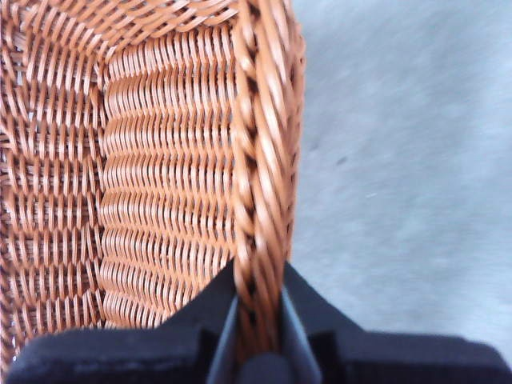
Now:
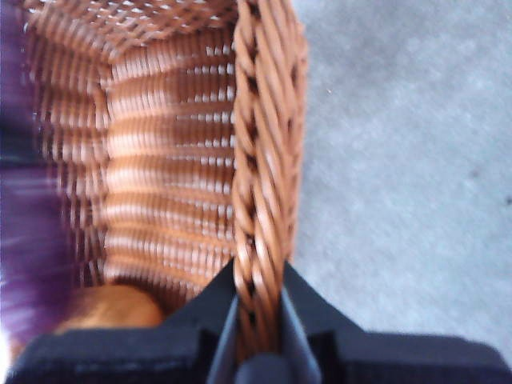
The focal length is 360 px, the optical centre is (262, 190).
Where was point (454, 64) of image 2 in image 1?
hidden
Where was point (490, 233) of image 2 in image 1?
[335, 187]
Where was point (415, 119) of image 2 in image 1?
hidden
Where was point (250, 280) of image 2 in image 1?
moved
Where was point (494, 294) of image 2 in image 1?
[350, 234]
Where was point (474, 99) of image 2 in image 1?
hidden
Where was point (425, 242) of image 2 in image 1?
hidden
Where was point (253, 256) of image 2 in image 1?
moved
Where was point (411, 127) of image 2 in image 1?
hidden
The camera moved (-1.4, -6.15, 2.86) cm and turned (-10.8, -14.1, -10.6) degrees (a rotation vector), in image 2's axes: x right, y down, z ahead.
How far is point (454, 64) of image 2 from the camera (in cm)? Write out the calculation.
Match in image 1: hidden, so can't triangulate
Estimated depth ≈ 23.5 cm
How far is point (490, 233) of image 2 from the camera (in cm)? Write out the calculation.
Match in image 1: (335, 187)
Lens distortion: small
Corrected for the turn = (335, 187) rotated by (10.8, 14.1, 10.6) degrees = (442, 139)
Parallax in y = 139 − 233 = -94 px
Pixels from centre = 139 − 190 = -51 px
Depth = (focal length × move down − pixels from centre × move ahead) / parallax = (360 × (-6.15) − (-51) × 2.86) / (-94) = (-2214 − (-145.86)) / (-94) = -2068.14 / (-94) = 22.0 cm
